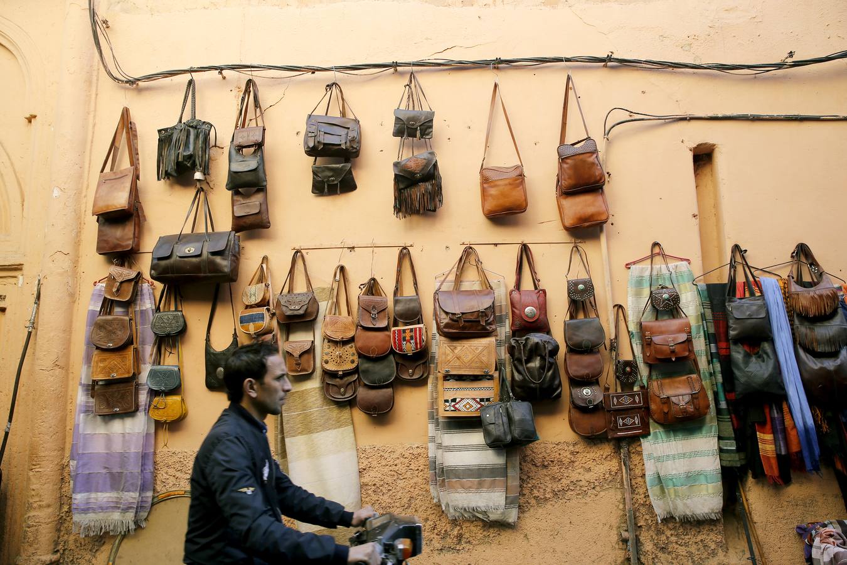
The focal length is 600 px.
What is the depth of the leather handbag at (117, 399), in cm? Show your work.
Edge pixels: (90, 395), (138, 395)
True span ≈ 34.4 cm
Span in pixels = 138 − 90 = 48 px
Distance from the camera = focal length × true span ÷ span in pixels = 600 × 34.4 ÷ 48 = 430.0 cm
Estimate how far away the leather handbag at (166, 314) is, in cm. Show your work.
Edge pixels: (168, 284), (168, 337)
True span ≈ 39.0 cm
Span in pixels = 337 − 284 = 53 px
Distance from the camera = focal length × true span ÷ span in pixels = 600 × 39.0 ÷ 53 = 441.5 cm
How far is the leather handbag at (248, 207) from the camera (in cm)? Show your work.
Edge pixels: (249, 188), (249, 230)
True span ≈ 32.2 cm
Span in pixels = 230 − 188 = 42 px
Distance from the camera = focal length × true span ÷ span in pixels = 600 × 32.2 ÷ 42 = 460.0 cm
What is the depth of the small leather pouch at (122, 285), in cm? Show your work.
Edge pixels: (125, 267), (117, 301)
True span ≈ 26.6 cm
Span in pixels = √((125 − 117)² + (301 − 267)²) = 35 px
Distance from the camera = focal length × true span ÷ span in pixels = 600 × 26.6 ÷ 35 = 456.0 cm
